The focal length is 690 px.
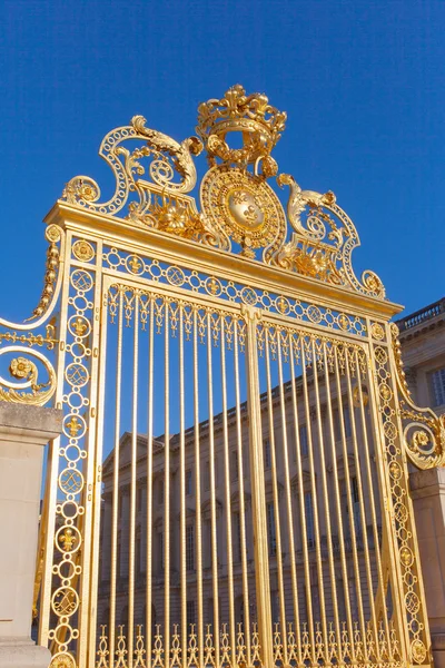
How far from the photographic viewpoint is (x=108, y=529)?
43.6 feet

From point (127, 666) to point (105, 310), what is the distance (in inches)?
104

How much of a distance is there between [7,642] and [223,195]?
14.7 ft

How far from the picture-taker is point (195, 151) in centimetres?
679

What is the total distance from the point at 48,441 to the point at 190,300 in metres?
1.98

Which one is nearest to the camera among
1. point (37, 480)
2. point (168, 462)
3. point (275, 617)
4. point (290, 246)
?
point (37, 480)

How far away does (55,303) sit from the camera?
5.34 metres

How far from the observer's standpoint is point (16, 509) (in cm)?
432

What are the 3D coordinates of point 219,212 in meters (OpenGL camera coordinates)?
(-0.03, 1.20, -6.78)

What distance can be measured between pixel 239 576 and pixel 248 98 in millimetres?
10232

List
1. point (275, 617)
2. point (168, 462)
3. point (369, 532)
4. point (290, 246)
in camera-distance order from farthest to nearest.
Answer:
point (369, 532), point (275, 617), point (290, 246), point (168, 462)

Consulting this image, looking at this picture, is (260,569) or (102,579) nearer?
(260,569)

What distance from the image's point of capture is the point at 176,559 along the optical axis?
1357cm

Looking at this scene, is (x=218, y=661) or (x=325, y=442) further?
(x=325, y=442)

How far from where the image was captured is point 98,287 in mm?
5621

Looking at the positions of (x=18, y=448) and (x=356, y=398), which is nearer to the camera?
(x=18, y=448)

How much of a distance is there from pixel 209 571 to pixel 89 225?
10.9 m

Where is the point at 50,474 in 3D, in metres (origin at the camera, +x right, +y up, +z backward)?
(-1.19, -0.97, -4.77)

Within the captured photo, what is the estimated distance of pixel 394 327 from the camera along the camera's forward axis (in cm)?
770

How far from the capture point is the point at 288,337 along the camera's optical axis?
6.75 metres

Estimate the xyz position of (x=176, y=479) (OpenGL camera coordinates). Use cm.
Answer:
(-92, -290, -1375)

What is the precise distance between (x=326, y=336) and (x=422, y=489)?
179 cm

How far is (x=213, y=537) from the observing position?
210 inches
